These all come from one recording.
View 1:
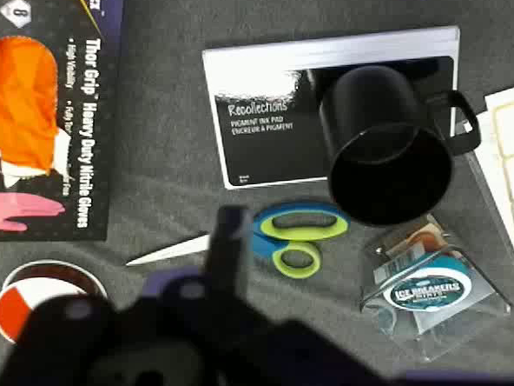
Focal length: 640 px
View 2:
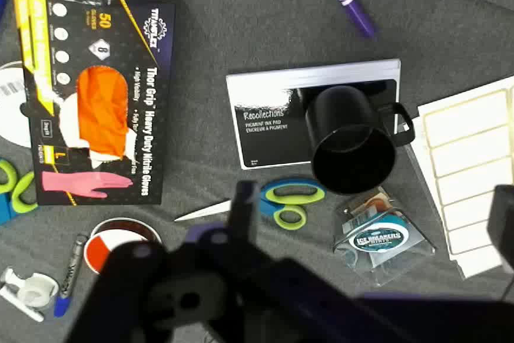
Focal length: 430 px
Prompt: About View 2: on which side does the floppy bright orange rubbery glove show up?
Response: left

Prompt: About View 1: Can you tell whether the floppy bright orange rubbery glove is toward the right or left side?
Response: left

